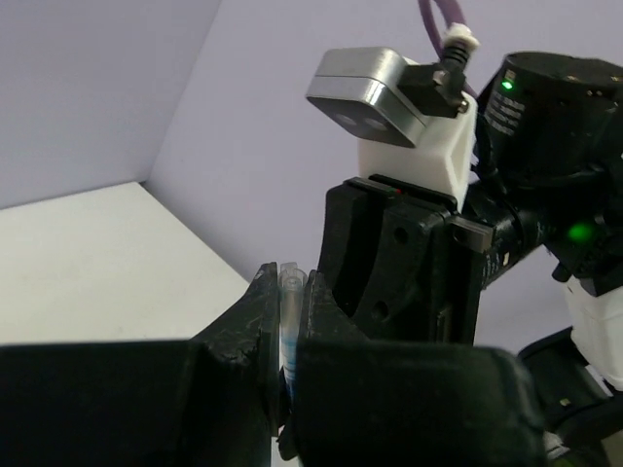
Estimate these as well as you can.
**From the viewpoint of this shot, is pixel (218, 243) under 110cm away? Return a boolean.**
True

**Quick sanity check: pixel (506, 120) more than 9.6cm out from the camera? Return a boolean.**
True

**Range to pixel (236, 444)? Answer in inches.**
Looks like 2.4in.

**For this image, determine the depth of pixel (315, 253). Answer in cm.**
Roughly 80.5cm.

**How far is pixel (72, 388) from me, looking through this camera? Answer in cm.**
Depth: 3.1cm.

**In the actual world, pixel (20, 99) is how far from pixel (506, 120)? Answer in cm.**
About 64.0cm.

